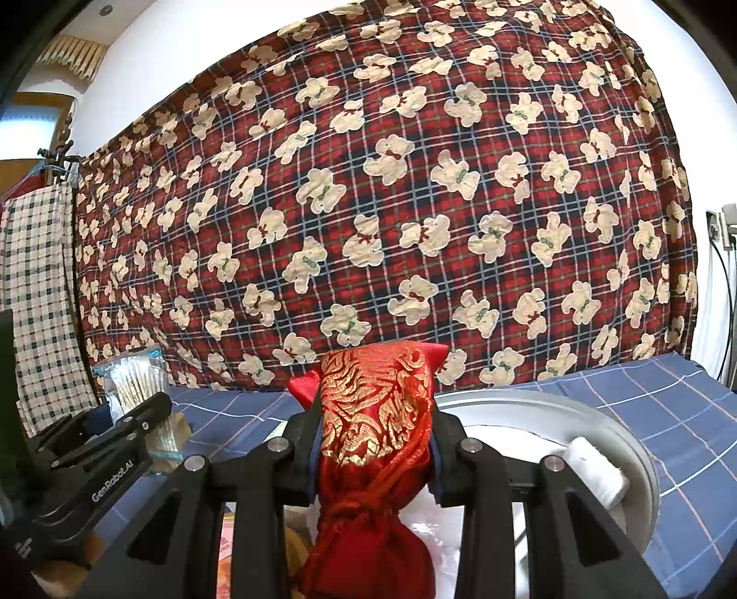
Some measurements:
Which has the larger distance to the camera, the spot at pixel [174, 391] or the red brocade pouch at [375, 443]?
the spot at pixel [174, 391]
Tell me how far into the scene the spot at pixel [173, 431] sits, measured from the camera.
approx. 15.8 cm
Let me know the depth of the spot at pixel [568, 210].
approx. 34.2 cm
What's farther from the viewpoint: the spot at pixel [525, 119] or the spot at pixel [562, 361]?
the spot at pixel [562, 361]
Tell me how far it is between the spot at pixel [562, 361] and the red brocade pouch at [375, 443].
approx. 45.4 cm
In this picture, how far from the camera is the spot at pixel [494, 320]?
approx. 40.7 cm
